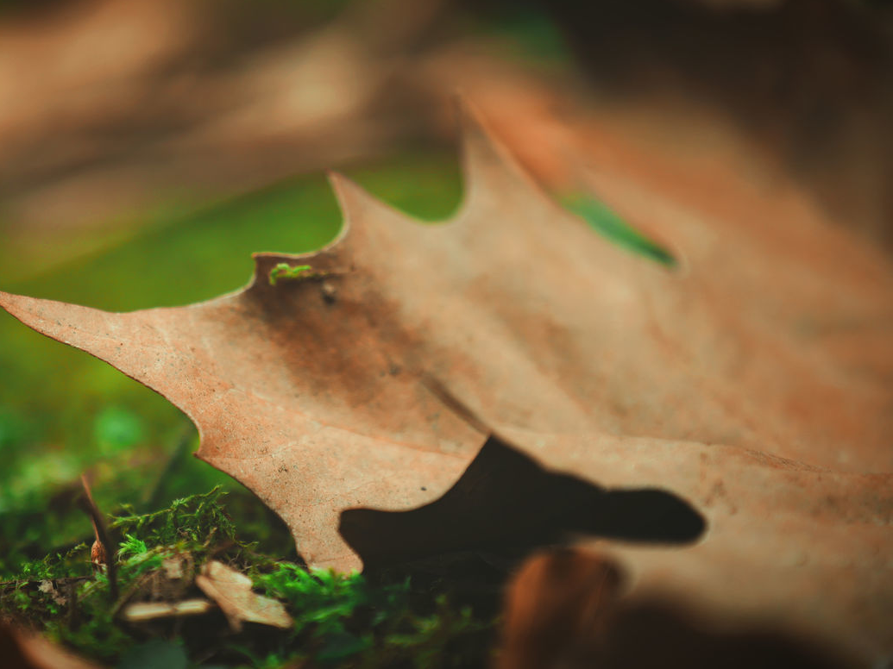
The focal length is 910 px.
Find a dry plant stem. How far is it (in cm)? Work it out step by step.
Pixel: (101, 535)
Endpoints: (83, 475), (118, 598)
Size in the image = √((118 - 83)² + (598 - 475)²) = 128 px
Real size ≈ 1.6 cm
Distance = focal length × real size / size in the image = 910 × 1.6 / 128 = 11.4 cm
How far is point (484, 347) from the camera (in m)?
0.14
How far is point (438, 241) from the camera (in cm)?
15.6
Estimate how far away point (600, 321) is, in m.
0.16
